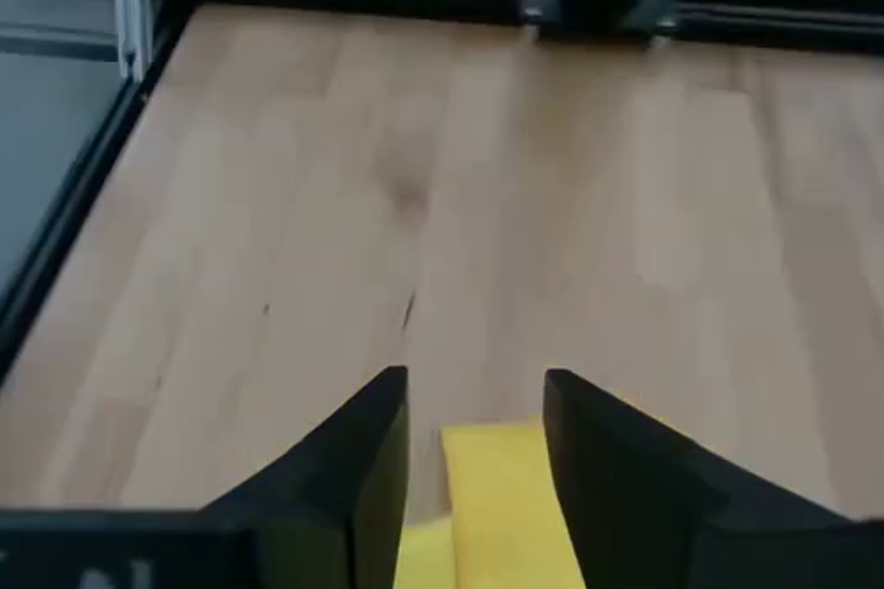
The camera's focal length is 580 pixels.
<question>With depth held fixed, what translation aligns the gripper with the yellow cloth located at (518,584), in centimeters?</question>
<answer>4.2 cm right; 17.1 cm down</answer>
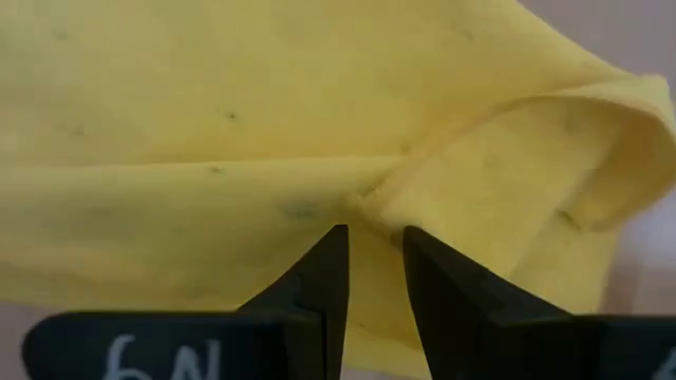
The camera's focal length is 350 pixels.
<question>With depth held fixed, what translation aligns the gripper with the yellow cloth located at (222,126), in centimeters?</question>
<answer>5.2 cm left; 3.3 cm up</answer>
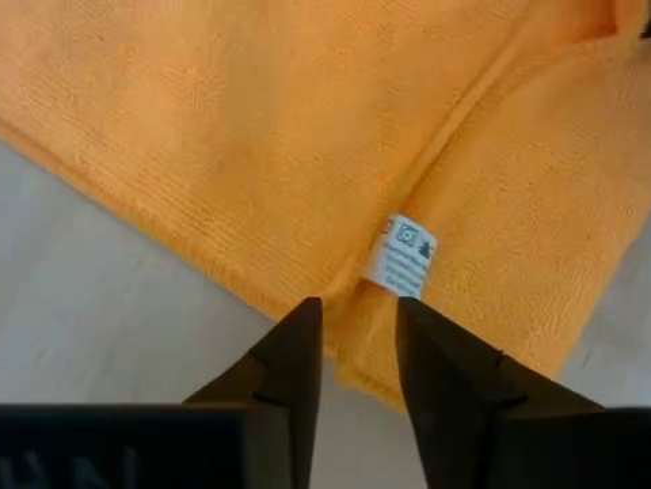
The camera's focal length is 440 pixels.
<question>With depth held fixed, what translation aligns the gripper with the white label, in centimeters?</question>
<answer>1.5 cm right; 1.3 cm up</answer>
